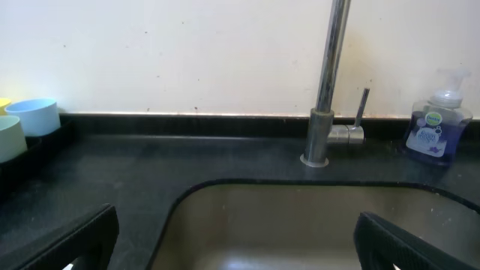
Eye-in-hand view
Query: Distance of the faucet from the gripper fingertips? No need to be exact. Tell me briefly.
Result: About 34 centimeters from the faucet.
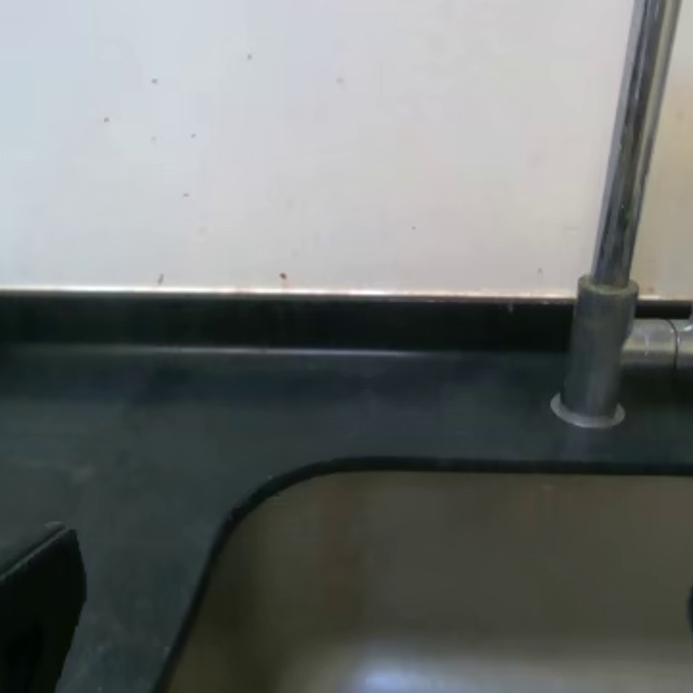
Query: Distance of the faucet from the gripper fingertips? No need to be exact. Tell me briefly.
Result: About 34 centimeters from the faucet.
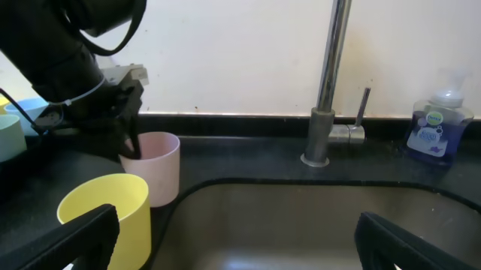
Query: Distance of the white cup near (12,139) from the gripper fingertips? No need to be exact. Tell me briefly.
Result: About 44 centimeters from the white cup near (12,139).
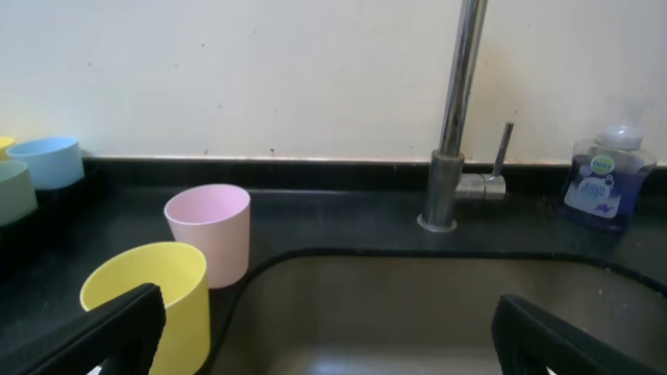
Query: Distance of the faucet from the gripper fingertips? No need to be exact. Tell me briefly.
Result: About 34 centimeters from the faucet.
